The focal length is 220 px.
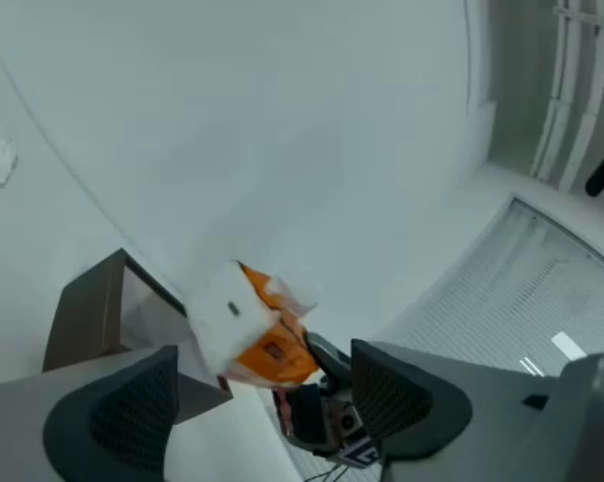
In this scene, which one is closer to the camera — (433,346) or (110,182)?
(110,182)

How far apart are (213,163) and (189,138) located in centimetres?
7.5

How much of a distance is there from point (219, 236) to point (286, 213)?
0.652 feet

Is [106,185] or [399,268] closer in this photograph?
[106,185]

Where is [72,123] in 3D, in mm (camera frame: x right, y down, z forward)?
(-394, -213, 234)

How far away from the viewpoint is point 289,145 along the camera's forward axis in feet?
1.69

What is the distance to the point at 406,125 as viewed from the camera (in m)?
0.71

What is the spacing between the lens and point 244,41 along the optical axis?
1.085 feet

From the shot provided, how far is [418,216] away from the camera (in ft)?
3.42

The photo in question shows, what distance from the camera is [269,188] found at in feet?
1.80

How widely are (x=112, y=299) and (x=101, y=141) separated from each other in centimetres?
33.9

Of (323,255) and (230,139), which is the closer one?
(230,139)

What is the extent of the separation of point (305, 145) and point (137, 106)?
390 millimetres

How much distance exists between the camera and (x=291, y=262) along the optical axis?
0.73 metres

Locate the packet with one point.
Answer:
[261,331]

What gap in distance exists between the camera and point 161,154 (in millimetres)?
365

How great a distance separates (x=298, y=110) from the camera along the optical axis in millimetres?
477

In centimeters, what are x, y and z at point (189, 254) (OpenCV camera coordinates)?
(-28.7, 3.6, 52.2)
